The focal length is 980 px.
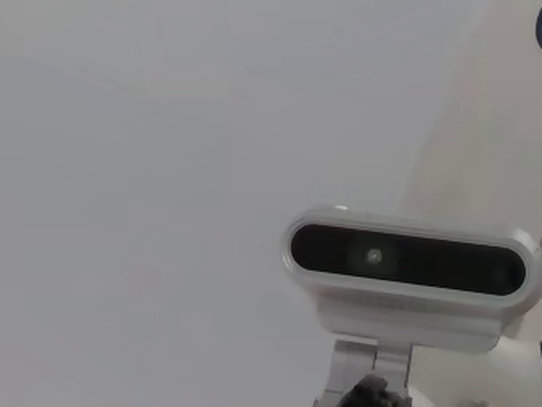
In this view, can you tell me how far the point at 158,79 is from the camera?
0.717m

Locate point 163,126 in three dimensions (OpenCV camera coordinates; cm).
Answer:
(-7.8, -5.6, 71.7)

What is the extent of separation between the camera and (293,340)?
0.716m

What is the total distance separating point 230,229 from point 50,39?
0.189 m

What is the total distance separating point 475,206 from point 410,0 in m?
0.957

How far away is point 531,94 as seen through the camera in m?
1.628

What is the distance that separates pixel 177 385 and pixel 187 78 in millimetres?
224

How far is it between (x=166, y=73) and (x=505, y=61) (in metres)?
1.038

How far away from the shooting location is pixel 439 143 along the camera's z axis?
5.347ft

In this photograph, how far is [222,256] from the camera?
0.717 metres

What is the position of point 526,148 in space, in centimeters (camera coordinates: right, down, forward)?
(42.9, -9.2, 162.7)

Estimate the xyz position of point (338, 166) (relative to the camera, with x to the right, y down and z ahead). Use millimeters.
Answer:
(49, -27, 714)

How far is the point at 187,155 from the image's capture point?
717mm

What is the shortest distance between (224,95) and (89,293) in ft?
0.570

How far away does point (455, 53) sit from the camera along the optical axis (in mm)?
715

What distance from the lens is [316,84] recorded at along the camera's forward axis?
2.343ft

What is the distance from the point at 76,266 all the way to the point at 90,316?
0.038 m

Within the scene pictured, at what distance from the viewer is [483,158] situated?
162.8 cm
